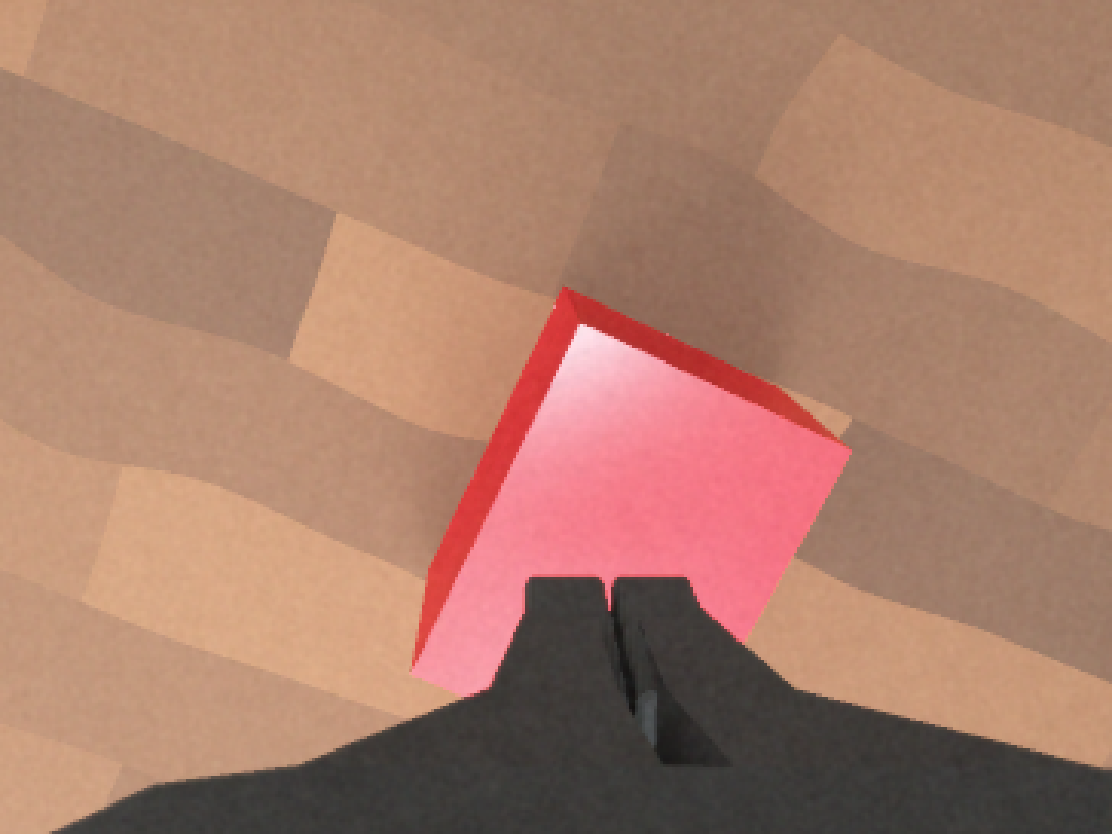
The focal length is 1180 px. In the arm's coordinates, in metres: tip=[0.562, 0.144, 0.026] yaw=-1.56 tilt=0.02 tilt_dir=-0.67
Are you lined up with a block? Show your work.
Block: at (621, 487)
Where the gripper would land: (590, 574)
Error right in the image ≈ 0.003 m
Error up in the image ≈ 0.012 m
Image right, in the arm's axes = (cos(yaw), sin(yaw)) = (cos(-1.56), sin(-1.56)) = (0.011, -1.000)
Image up, in the arm's axes = (-sin(yaw), cos(yaw)) = (1.000, 0.011)
Move = error right * image right + error up * image up = 0.003 * (0.011, -1.000) + 0.012 * (1.000, 0.011) = (0.012, -0.003) m
Goal = tip + move = (0.562, 0.144) + (0.012, -0.003) = (0.574, 0.141) m
Length of the move = sqrt(0.012^2 + (-0.003)^2) = 0.012 m
Lined up (within 0.02 m)? 0.012 < 0.02, so yes
